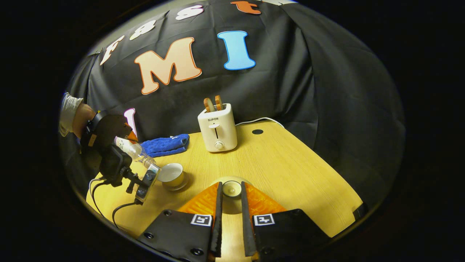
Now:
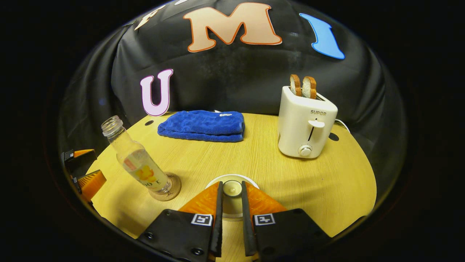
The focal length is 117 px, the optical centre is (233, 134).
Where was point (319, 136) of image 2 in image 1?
[222, 133]
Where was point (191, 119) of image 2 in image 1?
[153, 145]
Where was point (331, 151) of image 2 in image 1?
[252, 141]
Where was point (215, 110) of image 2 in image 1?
[170, 136]
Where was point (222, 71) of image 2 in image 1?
[167, 105]
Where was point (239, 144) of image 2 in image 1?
[184, 153]
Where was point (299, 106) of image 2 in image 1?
[202, 119]
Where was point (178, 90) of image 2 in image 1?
[142, 126]
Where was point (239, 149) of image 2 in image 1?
[183, 156]
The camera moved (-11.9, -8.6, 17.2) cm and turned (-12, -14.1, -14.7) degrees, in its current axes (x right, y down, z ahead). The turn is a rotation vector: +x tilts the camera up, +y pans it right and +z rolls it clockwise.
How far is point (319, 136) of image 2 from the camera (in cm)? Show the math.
Match in image 1: (222, 133)
Lens distortion: too large to triangulate
Depth: about 21.2 cm
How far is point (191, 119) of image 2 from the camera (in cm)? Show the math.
Match in image 1: (153, 145)
Lens distortion: too large to triangulate
Depth: about 44.7 cm
